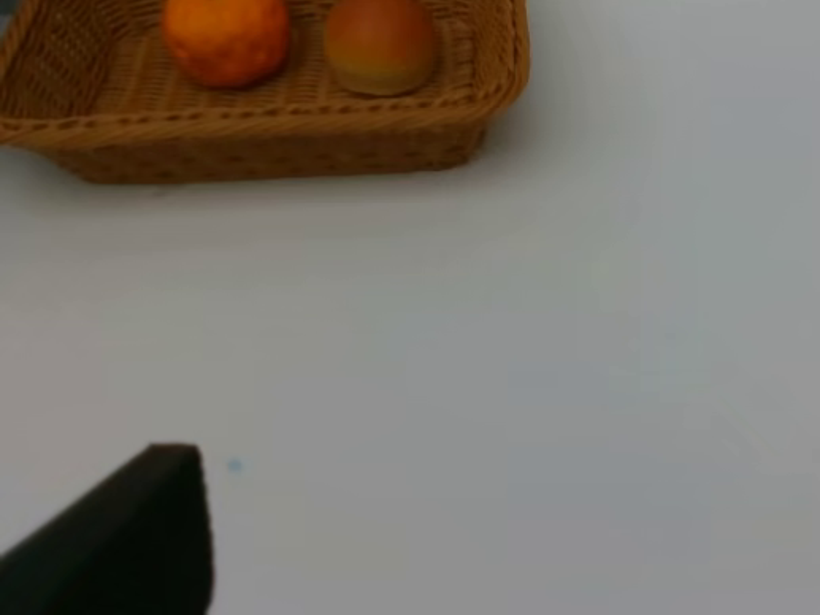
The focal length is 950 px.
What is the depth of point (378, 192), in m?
0.542
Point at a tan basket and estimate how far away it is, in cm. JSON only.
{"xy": [511, 13], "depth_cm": 54.1}
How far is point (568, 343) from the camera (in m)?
0.462
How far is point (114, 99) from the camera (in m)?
0.594
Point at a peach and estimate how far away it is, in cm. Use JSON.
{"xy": [383, 40], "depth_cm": 54.4}
